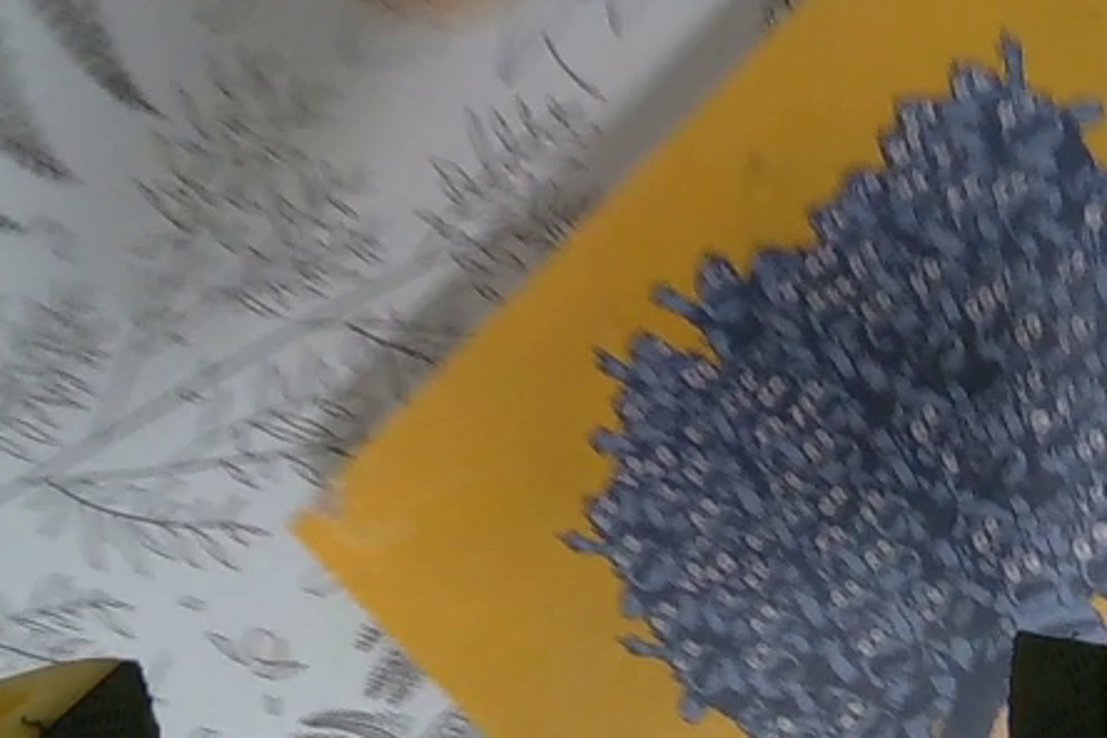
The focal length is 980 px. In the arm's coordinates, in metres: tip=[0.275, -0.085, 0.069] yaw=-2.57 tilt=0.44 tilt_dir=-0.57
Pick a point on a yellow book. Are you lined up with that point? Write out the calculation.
Yellow book: at (993, 347)
Where the gripper would land: (640, 578)
Offset right in the image ≈ 0.045 m
Offset up in the image ≈ 0.031 m
Image right, in the arm's axes = (cos(yaw), sin(yaw)) = (cos(-2.57), sin(-2.57)) = (-0.841, -0.541)
Image up, in the arm's axes = (-sin(yaw), cos(yaw)) = (0.541, -0.841)
Move = offset right × image right + offset up × image up = 0.045 × (-0.841, -0.541) + 0.031 × (0.541, -0.841) = (-0.021, -0.050) m
Goal = tip + move = (0.275, -0.085) + (-0.021, -0.050) = (0.254, -0.135) m
Length of the move = √((-0.021)² + (-0.050)²) = 0.054 m
Lined up (within 0.02 m)? 0.054 ≥ 0.02, so no
